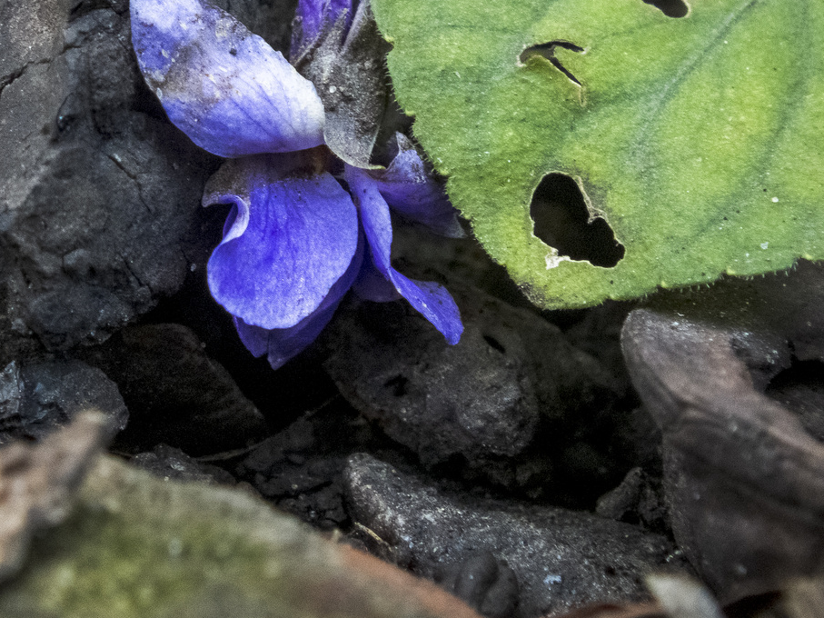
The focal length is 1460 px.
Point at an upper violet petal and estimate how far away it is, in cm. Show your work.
Position in the image: (221, 78)
Endpoints: (132, 5), (312, 147)
Size in pixels = √((312 − 132)² + (147 − 5)²) = 229 px
Real size ≈ 1.3 cm
Distance from the camera = focal length × real size ÷ size in pixels = 1460 × 1.3 ÷ 229 = 8.3 cm
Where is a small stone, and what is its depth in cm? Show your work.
Position in the image: (481, 392)
Endpoints: (323, 337), (609, 442)
Size in pixels = √((609 − 323)² + (442 − 337)²) = 305 px
Real size ≈ 1.8 cm
Distance from the camera = focal length × real size ÷ size in pixels = 1460 × 1.8 ÷ 305 = 8.6 cm
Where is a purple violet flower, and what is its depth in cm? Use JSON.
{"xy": [292, 163], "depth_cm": 8.4}
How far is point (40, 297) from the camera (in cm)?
8.0
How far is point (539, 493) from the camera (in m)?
0.087
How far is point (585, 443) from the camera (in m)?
0.089
